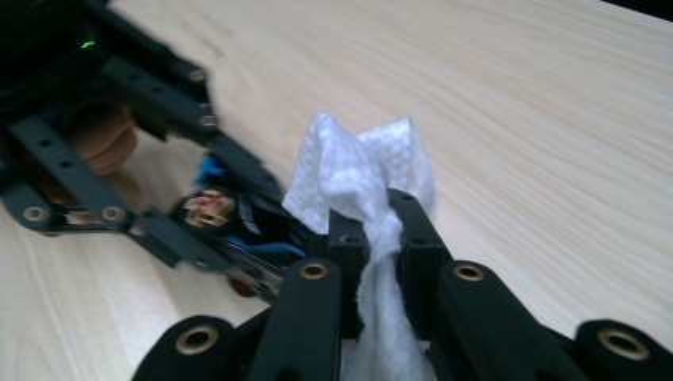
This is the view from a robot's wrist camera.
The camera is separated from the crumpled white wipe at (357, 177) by 3.4 inches.
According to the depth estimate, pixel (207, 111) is 6.0 inches from the camera.
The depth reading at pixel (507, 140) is 9.2 inches.
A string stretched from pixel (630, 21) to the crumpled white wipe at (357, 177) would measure 15.4 inches.
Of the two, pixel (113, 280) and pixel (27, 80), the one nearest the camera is pixel (27, 80).
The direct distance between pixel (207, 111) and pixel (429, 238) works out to 4.6 inches.
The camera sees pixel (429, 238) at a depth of 3.0 inches.
